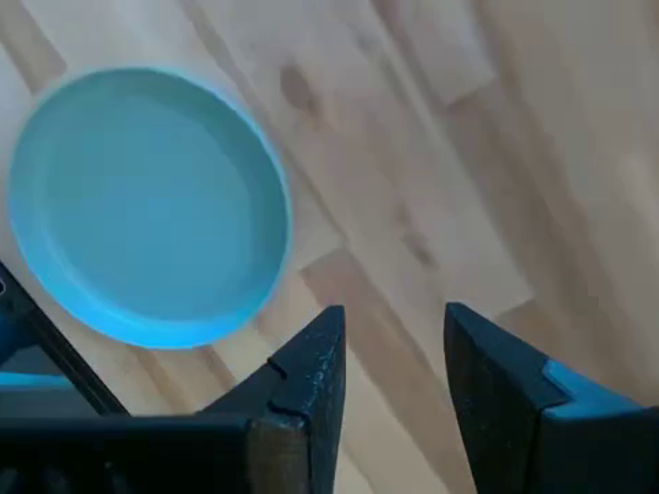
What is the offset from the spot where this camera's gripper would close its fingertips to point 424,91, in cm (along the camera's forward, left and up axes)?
(16.7, -4.3, 11.6)

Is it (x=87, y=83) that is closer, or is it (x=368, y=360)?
(x=87, y=83)

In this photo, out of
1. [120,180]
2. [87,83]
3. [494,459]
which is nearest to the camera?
[494,459]

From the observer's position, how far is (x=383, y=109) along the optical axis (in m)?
0.281

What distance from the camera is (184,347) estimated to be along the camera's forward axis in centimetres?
32.1

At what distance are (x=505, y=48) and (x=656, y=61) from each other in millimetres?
92

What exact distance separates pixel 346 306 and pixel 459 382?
0.755ft

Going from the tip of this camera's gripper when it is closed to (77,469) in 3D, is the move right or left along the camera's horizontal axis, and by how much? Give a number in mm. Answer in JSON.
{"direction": "left", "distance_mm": 37}

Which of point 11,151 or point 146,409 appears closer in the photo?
point 11,151

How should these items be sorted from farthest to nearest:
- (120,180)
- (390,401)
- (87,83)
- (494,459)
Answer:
(390,401), (120,180), (87,83), (494,459)

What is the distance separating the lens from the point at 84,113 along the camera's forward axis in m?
0.291

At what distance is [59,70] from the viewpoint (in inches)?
11.61

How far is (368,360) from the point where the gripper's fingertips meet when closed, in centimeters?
23.3

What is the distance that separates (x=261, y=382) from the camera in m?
0.066

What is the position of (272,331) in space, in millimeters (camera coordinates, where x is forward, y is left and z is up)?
(332, 42, -63)

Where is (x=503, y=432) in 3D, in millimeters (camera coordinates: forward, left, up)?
(71, -28, -30)

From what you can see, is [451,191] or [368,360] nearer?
[451,191]

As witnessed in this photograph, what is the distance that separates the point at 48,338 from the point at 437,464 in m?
0.319

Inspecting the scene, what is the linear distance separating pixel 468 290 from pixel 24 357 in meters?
0.344

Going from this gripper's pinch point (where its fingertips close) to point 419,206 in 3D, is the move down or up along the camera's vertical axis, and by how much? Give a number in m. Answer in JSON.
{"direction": "up", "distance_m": 0.046}

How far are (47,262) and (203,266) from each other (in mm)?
110

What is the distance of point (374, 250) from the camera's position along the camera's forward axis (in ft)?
1.008

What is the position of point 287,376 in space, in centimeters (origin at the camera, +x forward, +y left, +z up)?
(6.8, 0.6, -2.0)

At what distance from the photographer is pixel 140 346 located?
1.140 feet

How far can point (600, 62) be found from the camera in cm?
26.0

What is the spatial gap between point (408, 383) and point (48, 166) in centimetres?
29.5

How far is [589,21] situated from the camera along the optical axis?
25.4 cm
